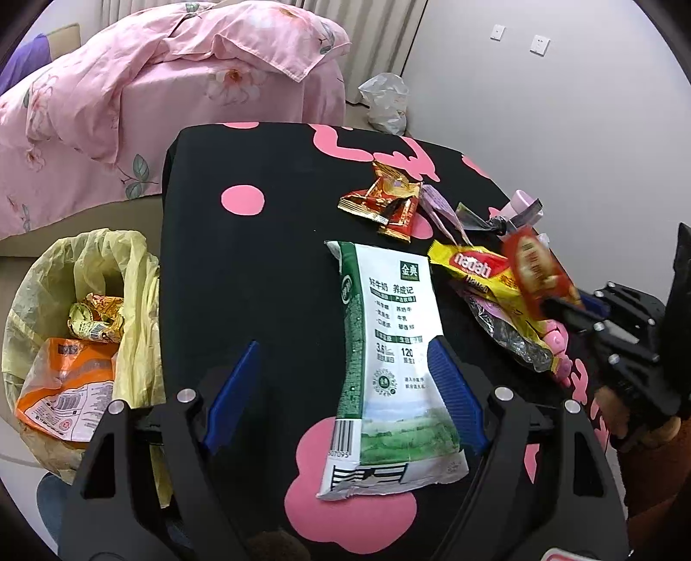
If you measured straight from the spot at pixel <334, 409> to the spot at pixel <274, 265> with a ruler, what would you get (m)? Answer: 0.105 m.
Which is nearer to us in this shot, the spot at pixel <334, 409> or the spot at pixel <274, 265>? Answer: The spot at pixel <334, 409>.
The spot at pixel <351, 66> to the spot at pixel <501, 78>, how far (m)? Answer: 1.347 m.
camera to the spot at pixel <401, 336> distance pls
(Unit: m) Answer: 0.144 m.
How far from the camera would you say the spot at pixel <337, 355> is (m)? Answer: 0.156 m.
